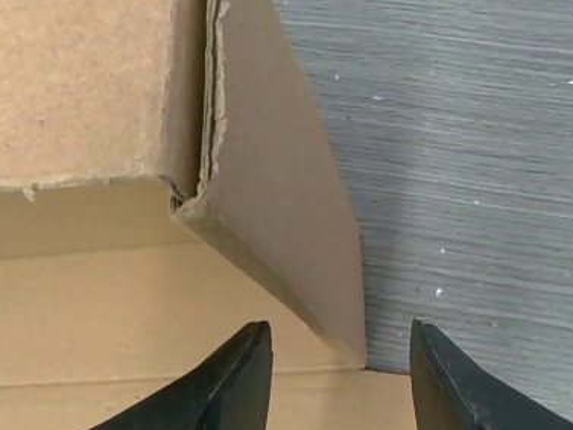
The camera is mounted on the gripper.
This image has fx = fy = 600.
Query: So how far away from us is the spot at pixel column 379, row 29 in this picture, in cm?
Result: 27.7
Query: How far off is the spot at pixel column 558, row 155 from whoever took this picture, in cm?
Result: 24.5
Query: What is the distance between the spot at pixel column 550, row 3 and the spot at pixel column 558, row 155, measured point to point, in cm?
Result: 7.0
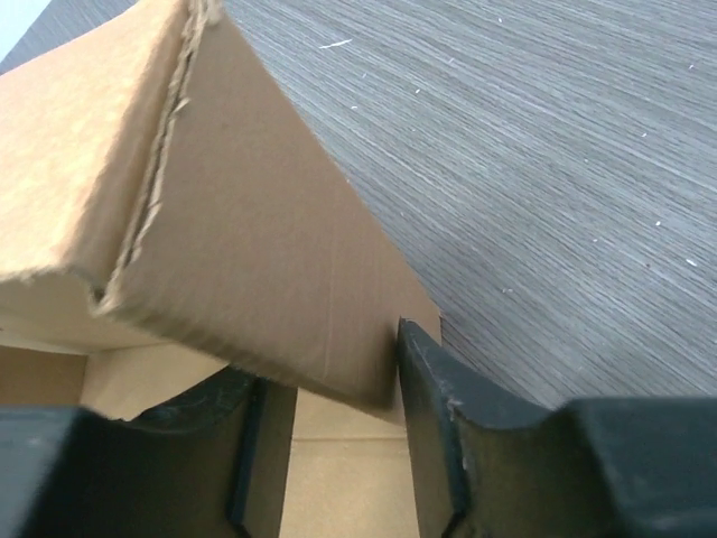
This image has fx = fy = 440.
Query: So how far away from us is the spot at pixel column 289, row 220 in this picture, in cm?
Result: 9.2
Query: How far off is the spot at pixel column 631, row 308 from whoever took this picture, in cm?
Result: 19.1
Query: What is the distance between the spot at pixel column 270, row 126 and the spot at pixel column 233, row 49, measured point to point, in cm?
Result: 1.5
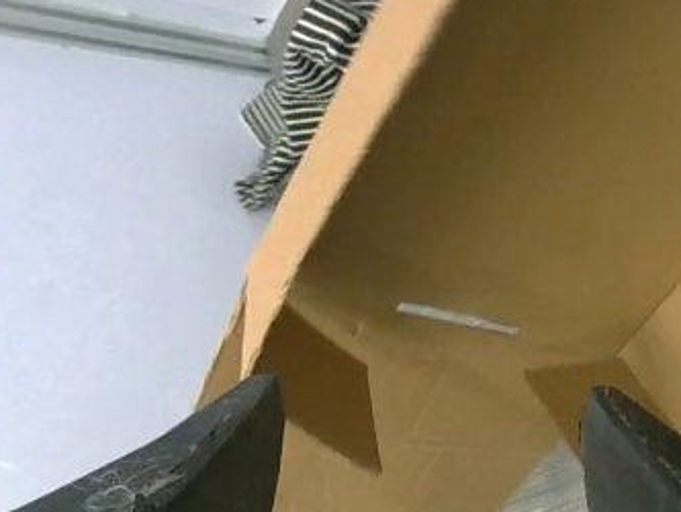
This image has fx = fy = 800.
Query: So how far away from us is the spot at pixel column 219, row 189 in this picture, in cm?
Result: 85.7
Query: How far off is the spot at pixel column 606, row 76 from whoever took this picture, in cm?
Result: 24.5
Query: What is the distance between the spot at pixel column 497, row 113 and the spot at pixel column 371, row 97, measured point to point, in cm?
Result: 5.5
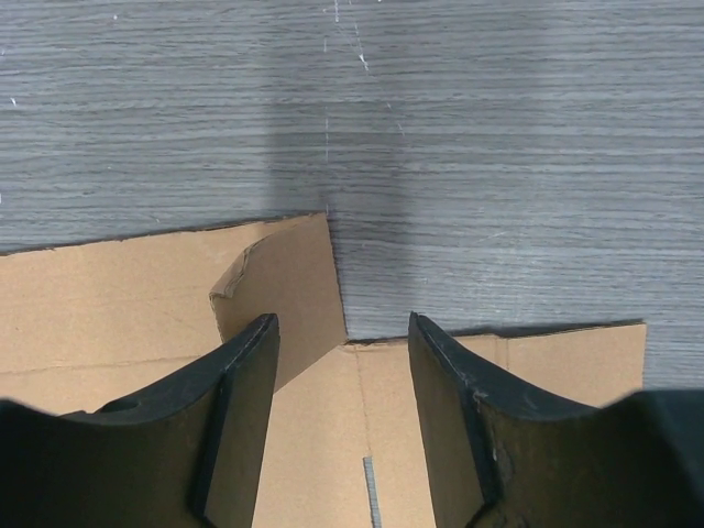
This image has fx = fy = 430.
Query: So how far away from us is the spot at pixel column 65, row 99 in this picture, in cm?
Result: 17.4
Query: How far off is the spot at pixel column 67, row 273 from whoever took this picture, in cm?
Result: 19.5
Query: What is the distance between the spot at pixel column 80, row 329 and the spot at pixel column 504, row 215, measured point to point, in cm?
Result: 19.8
